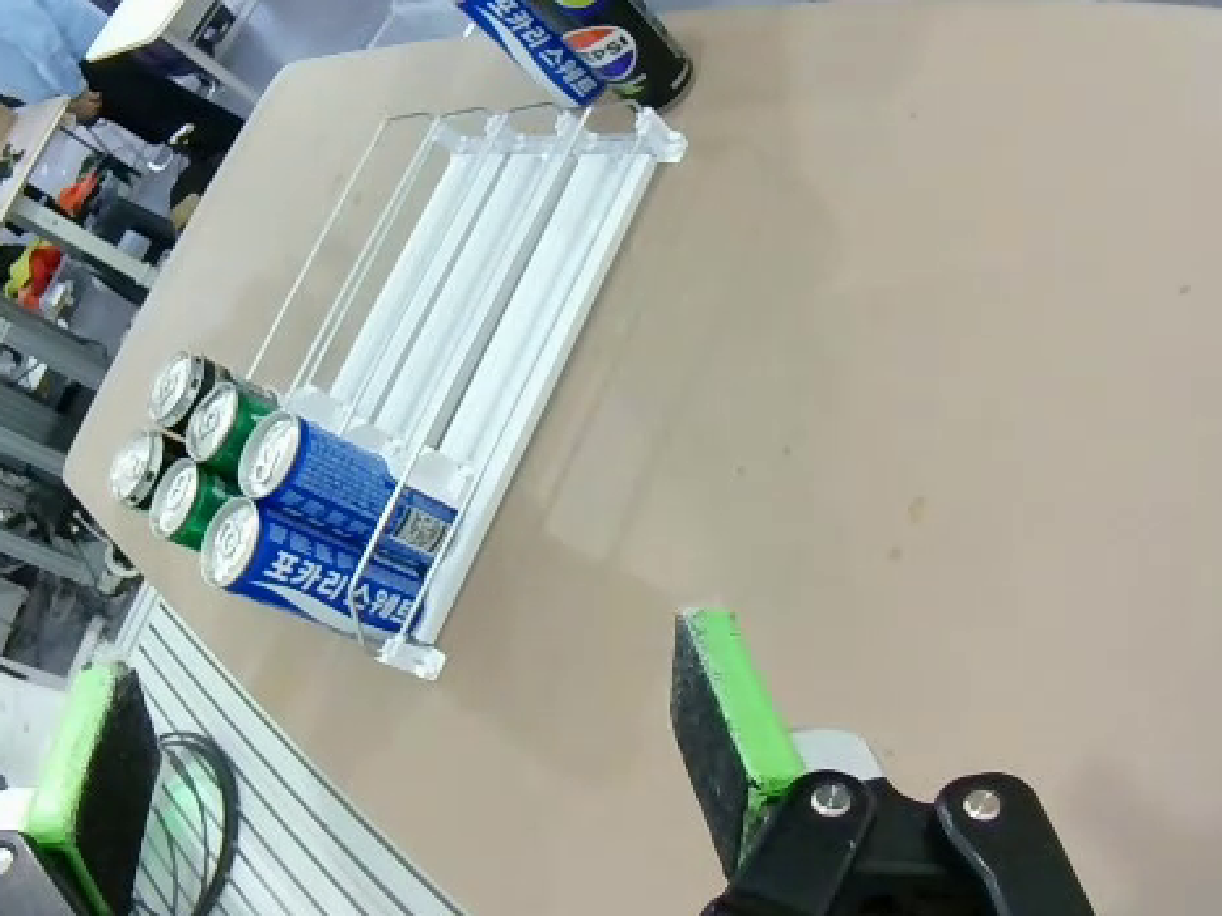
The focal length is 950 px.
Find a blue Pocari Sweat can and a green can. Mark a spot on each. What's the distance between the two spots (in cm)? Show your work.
Blue Pocari Sweat can: pixel (302, 469), depth ≈ 49.7 cm
Green can: pixel (192, 495), depth ≈ 54.9 cm
Gap in the image plane ≈ 8.1 cm
Depth gap = 54.9 − 49.7 = 5.2 cm
Straight-line distance = √(gap in the image plane² + depth gap²) = √(8.1² + 5.2²) = 9.6 cm
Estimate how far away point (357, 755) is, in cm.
57.0
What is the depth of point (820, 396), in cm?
46.2
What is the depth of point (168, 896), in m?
0.854
